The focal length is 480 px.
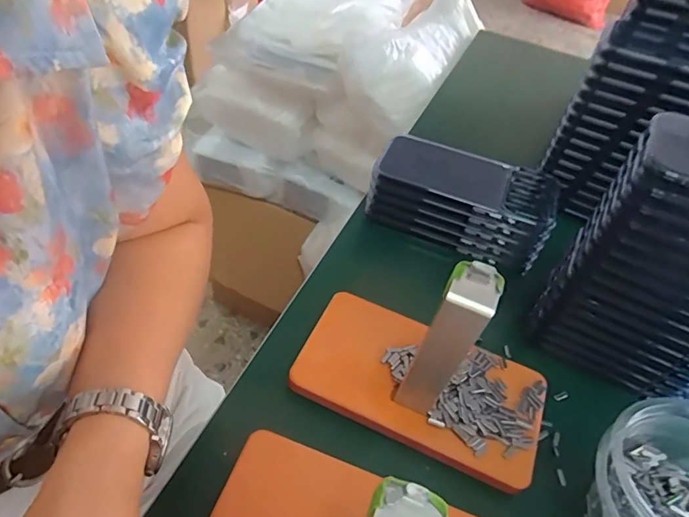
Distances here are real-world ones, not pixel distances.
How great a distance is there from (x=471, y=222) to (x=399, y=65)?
34.5cm

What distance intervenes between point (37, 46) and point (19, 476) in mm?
289

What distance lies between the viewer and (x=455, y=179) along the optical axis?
0.48 metres

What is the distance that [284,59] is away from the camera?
0.80 m

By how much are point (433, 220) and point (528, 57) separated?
580 mm

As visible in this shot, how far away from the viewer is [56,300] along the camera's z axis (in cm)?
21.1

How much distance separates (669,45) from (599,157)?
0.11 metres

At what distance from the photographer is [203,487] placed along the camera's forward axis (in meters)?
0.28

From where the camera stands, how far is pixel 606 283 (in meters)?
0.34

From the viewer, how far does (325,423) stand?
33.1 centimetres

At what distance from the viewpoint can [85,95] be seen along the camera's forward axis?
211 millimetres

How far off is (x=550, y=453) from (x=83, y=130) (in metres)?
0.35

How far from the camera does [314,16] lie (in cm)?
76.8

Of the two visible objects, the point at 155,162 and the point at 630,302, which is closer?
the point at 155,162

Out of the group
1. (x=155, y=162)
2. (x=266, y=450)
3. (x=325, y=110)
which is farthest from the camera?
(x=325, y=110)

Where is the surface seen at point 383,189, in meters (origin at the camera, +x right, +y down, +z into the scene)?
(0.034, -0.062, 0.465)

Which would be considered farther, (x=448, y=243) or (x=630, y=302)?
(x=448, y=243)

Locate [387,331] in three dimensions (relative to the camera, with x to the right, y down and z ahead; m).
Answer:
(0.032, 0.058, 0.372)

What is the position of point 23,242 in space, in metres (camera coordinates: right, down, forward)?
(-0.134, -0.007, 0.188)

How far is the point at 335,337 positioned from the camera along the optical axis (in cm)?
35.9

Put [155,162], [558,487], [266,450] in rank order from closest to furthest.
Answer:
[155,162] < [266,450] < [558,487]

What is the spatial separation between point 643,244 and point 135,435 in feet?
1.01

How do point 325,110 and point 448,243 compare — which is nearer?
point 448,243
